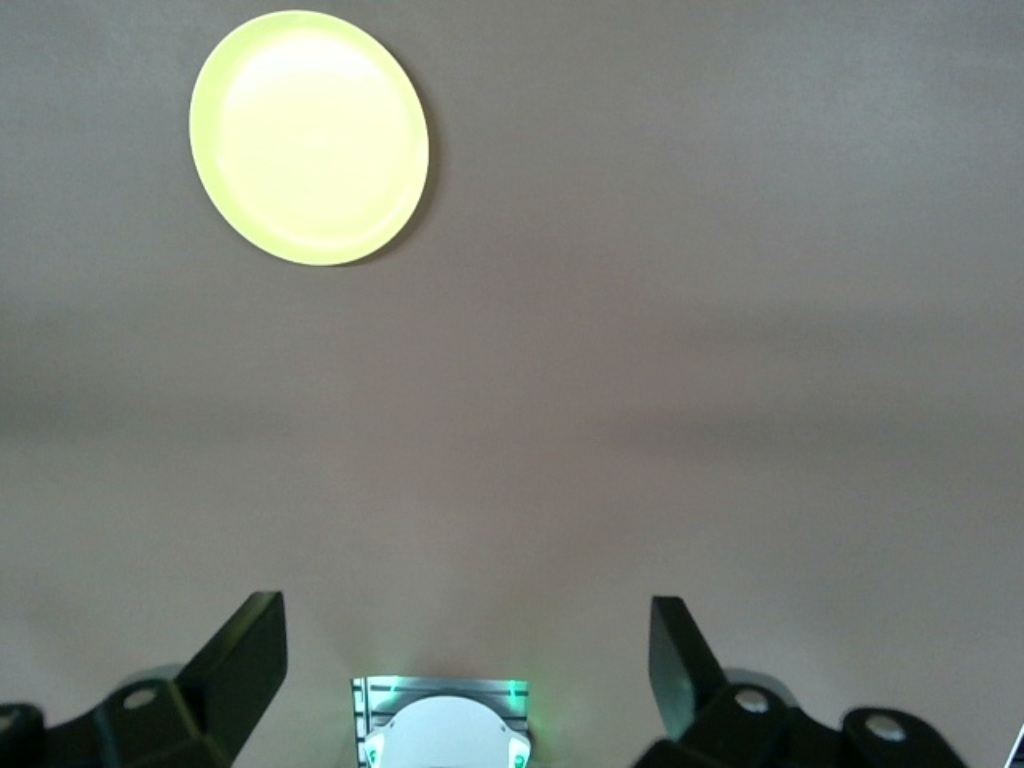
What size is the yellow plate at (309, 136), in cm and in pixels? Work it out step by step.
Real size ≈ 18.7 cm
Opposite edges: (227, 220), (391, 56)
Size in the image = √((391 - 227)² + (220 - 56)²) = 232 px
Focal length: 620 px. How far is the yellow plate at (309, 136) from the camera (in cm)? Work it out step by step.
Depth = focal length × real size / size in the image = 620 × 18.7 / 232 = 50.0 cm
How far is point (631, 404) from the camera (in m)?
0.58
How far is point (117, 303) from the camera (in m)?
0.54
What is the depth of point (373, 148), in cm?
49.4
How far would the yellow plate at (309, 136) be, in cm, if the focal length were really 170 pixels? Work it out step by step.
Depth = focal length × real size / size in the image = 170 × 18.7 / 232 = 13.7 cm
